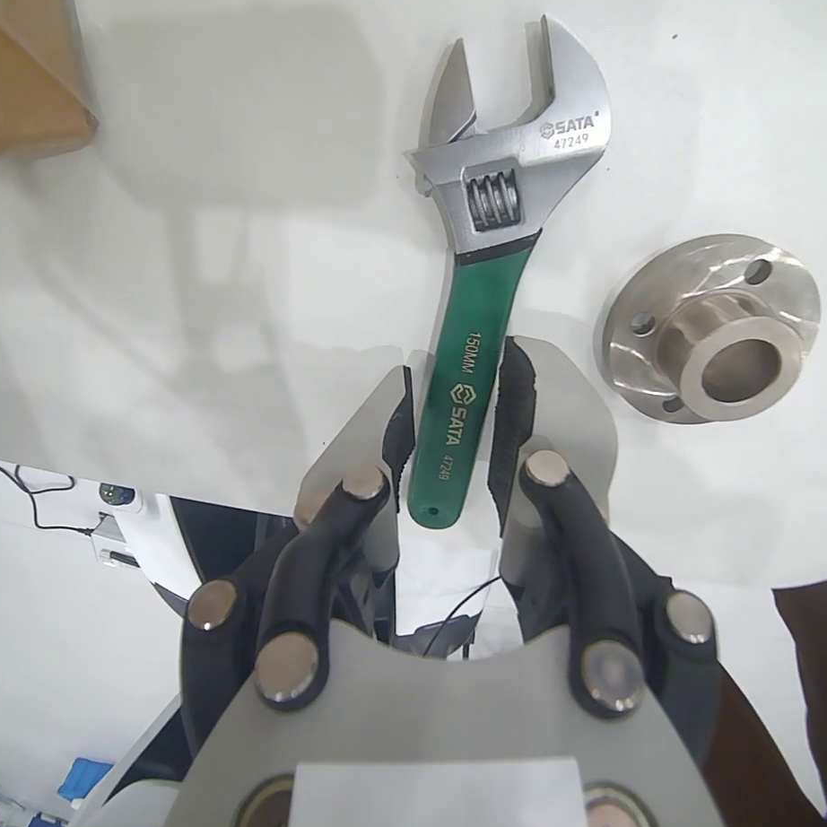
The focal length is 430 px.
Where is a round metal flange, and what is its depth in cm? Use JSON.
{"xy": [712, 331], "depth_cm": 9.9}
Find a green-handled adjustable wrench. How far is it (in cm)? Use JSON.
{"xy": [497, 186], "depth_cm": 10.2}
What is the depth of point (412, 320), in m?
0.128
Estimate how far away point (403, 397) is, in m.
0.110
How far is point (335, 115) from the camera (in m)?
0.102
